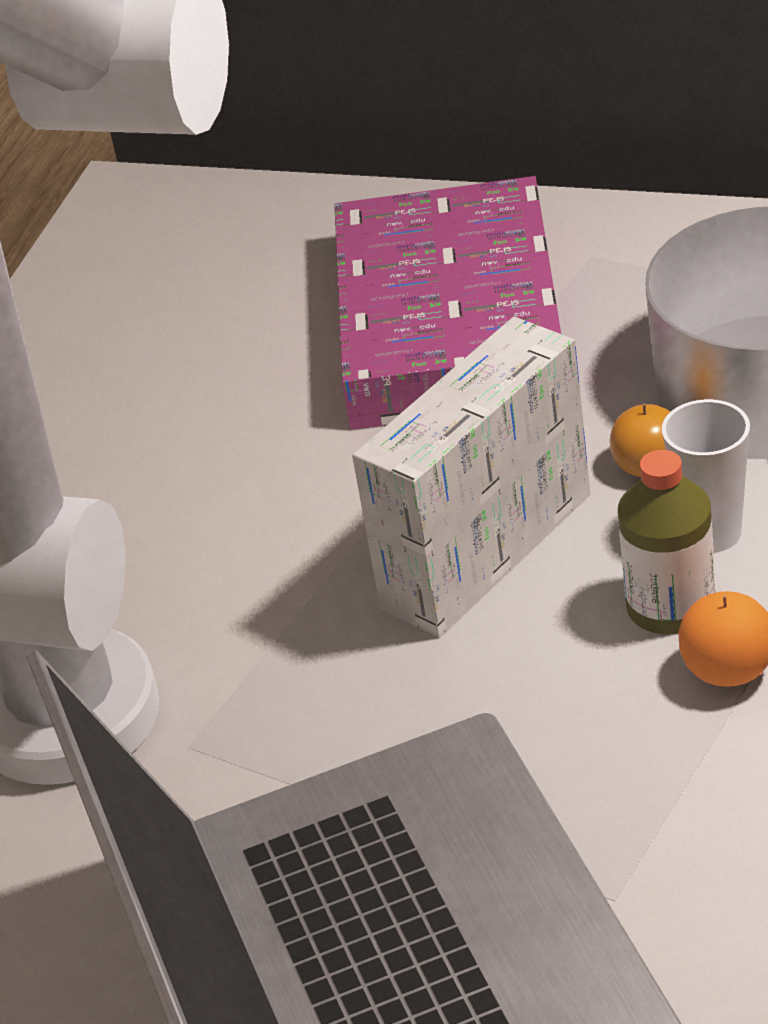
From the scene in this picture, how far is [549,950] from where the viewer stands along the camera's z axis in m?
1.559

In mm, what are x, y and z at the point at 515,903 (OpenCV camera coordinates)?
(89, 266, 1593)

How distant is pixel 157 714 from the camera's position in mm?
1794

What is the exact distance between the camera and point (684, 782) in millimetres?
1670

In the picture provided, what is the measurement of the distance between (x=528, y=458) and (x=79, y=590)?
0.379 metres

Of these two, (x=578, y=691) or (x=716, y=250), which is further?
(x=716, y=250)

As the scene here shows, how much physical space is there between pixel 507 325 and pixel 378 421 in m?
0.218

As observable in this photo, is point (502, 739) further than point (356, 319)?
No

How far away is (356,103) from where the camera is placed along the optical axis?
2.362 m

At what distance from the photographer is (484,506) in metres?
1.797

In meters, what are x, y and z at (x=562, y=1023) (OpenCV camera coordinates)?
(0.115, 0.331, 1.513)

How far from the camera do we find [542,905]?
1588mm

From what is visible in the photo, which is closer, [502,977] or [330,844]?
[502,977]

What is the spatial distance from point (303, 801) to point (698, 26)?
0.901 metres

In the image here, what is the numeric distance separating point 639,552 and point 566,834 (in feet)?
0.754

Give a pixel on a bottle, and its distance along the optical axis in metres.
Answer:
[665, 544], 1.724 metres

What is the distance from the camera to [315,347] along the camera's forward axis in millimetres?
2121

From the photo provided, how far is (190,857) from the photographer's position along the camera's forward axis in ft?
5.238
